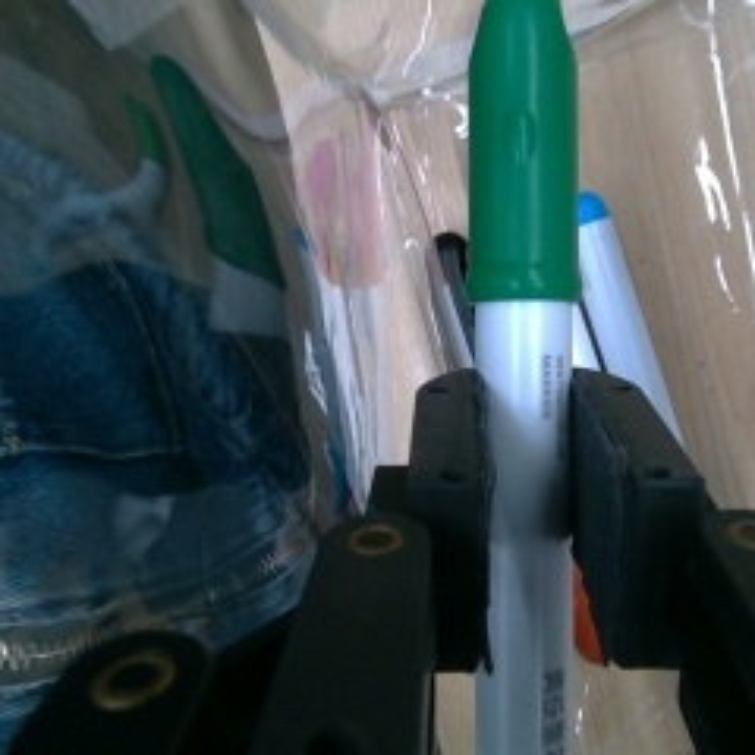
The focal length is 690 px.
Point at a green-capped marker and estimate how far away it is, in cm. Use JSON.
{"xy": [523, 237], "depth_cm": 10.7}
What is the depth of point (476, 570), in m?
0.080
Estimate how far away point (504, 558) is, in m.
0.107
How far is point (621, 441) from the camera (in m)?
0.086
